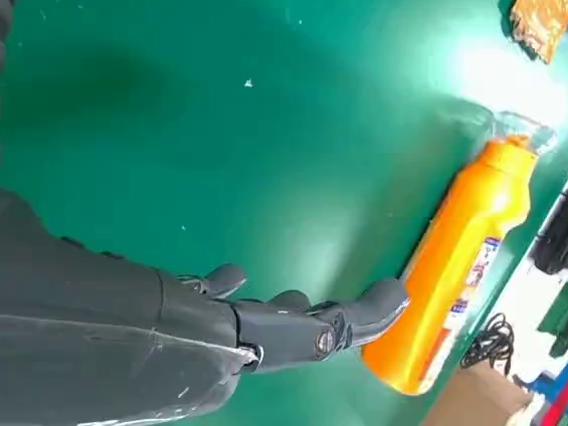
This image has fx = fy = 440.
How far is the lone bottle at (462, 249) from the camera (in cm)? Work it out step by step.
Real span ≈ 28.4 cm
Edges: (389, 387), (525, 133)
Span in the image = √((525 - 389)² + (387 - 133)²) = 288 px
Depth = focal length · real span / span in the image = 440 · 28.4 / 288 = 43.4 cm
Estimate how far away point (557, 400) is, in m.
2.299
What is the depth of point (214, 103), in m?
0.237
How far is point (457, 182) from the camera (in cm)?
43.7
